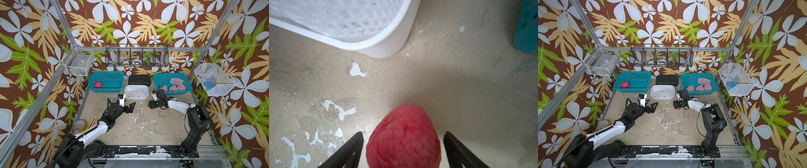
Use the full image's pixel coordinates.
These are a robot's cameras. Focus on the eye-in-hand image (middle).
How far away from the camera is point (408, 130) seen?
0.07 metres

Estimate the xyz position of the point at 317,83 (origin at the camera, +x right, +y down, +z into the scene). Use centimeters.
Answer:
(-14.9, 0.0, 16.3)

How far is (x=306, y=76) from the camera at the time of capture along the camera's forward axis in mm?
168

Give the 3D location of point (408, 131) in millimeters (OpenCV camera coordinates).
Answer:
(4, 35, 74)

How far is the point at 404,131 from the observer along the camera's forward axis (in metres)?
0.07

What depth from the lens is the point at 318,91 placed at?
0.532 ft

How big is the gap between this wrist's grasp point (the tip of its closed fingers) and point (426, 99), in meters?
0.06

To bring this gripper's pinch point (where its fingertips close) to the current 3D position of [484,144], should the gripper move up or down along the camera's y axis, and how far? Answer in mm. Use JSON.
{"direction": "down", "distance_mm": 19}

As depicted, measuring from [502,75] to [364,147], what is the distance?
0.683 ft

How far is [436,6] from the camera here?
0.13m

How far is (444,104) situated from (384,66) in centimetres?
9.9

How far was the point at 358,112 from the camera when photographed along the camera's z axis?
14.7 centimetres

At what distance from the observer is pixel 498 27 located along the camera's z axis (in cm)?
11.9

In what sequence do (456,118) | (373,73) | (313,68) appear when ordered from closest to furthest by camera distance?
(456,118) < (373,73) < (313,68)

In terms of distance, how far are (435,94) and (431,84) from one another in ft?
0.04

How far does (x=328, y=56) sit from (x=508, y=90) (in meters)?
0.27

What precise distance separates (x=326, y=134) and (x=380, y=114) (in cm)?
10.0

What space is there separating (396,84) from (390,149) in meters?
0.08

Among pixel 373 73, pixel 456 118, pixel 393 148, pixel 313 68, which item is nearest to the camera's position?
pixel 393 148

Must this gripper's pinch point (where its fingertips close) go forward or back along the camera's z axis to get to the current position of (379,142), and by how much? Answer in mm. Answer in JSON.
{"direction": "back", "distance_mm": 22}

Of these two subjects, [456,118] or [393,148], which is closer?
[393,148]

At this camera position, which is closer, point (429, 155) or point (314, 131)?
point (429, 155)

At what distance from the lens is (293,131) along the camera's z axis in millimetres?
167

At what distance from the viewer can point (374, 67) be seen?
146mm

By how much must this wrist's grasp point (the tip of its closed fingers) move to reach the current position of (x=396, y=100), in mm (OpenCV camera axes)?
(-10, -28, 42)

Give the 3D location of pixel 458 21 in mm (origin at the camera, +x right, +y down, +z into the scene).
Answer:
(76, -79, 128)

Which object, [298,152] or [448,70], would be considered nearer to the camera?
[448,70]
